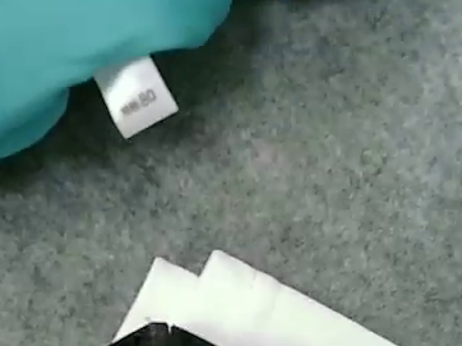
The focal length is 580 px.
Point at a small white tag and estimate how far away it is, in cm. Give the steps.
Location: (137, 96)
Edges: (120, 65), (151, 124)
Apparent size = √((151 − 120)² + (124 − 65)²) = 67 px
Real size ≈ 1.4 cm
Distance = focal length × real size ÷ apparent size = 580 × 1.4 ÷ 67 = 12.1 cm
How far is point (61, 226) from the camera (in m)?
0.153
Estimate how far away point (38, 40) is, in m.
0.118
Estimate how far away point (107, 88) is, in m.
0.126
